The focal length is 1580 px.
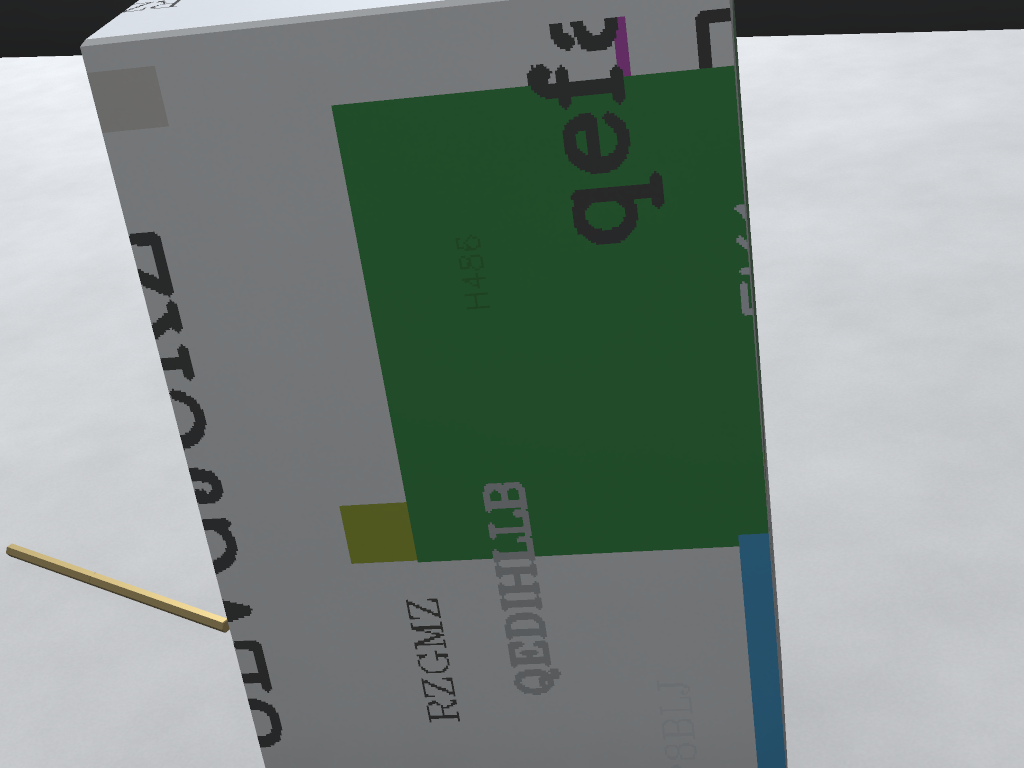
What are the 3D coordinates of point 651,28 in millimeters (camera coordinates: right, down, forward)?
(20, -50, 222)

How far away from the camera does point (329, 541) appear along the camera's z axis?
267mm

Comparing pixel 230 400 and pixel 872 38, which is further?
pixel 872 38

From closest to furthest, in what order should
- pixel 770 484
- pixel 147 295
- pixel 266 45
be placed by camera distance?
pixel 266 45 → pixel 147 295 → pixel 770 484

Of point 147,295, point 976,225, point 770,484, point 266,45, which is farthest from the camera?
point 976,225

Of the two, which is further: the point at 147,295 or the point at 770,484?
the point at 770,484

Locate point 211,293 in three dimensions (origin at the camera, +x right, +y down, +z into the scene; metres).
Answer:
(-0.047, -0.014, 0.249)

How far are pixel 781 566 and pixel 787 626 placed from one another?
24mm

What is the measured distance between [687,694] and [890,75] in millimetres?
506

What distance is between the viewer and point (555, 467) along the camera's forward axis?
256mm

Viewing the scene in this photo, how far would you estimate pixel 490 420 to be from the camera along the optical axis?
0.253 m

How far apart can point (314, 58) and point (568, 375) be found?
62mm

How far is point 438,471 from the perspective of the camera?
25.9cm

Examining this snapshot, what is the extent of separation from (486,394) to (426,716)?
0.217 ft

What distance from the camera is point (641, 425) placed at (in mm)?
250

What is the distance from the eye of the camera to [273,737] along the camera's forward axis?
0.288 metres

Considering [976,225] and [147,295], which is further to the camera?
[976,225]

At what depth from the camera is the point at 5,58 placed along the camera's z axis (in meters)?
1.004

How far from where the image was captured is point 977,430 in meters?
0.423

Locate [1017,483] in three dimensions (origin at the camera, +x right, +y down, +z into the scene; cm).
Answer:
(12.7, 2.5, 39.7)

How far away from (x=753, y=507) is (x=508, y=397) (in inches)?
1.71

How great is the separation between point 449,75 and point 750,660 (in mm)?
111

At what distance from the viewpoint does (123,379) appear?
529 millimetres
